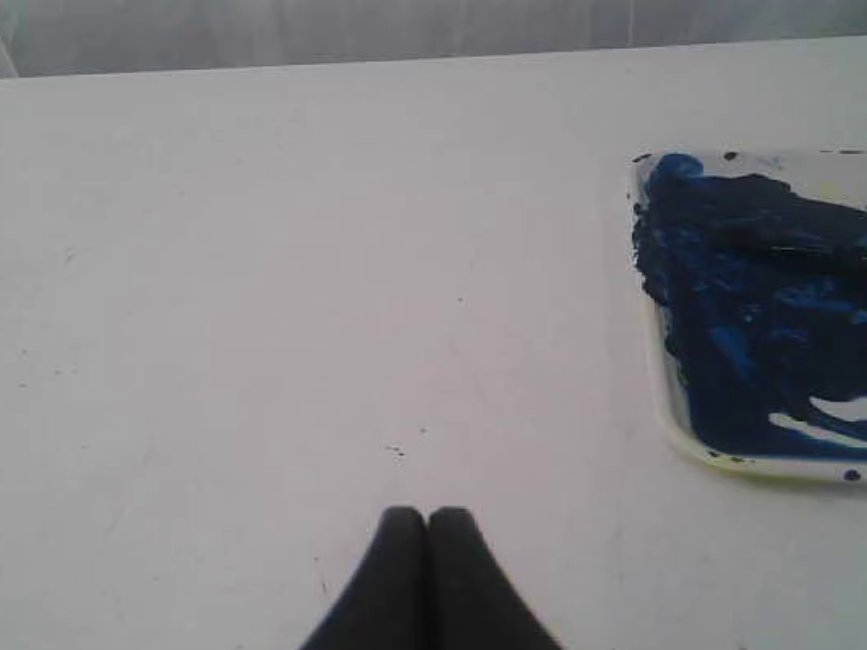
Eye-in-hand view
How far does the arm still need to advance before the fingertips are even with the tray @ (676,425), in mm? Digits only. 195
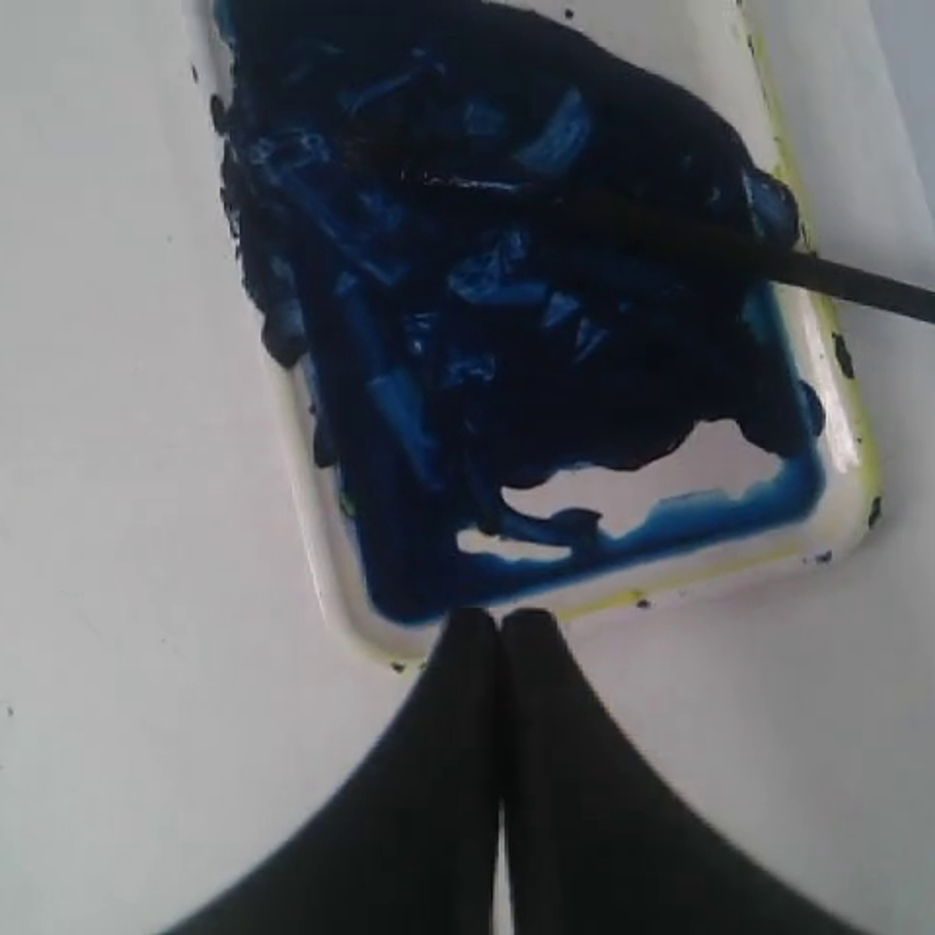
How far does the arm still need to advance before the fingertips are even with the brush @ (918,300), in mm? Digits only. 226
